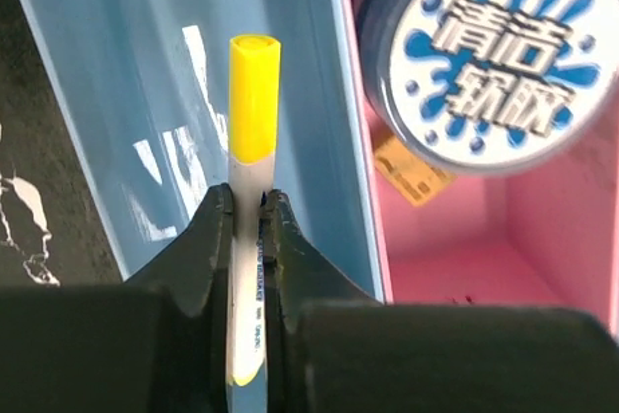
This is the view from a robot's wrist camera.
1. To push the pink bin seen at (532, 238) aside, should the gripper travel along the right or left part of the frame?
right
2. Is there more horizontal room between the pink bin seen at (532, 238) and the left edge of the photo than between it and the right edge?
yes
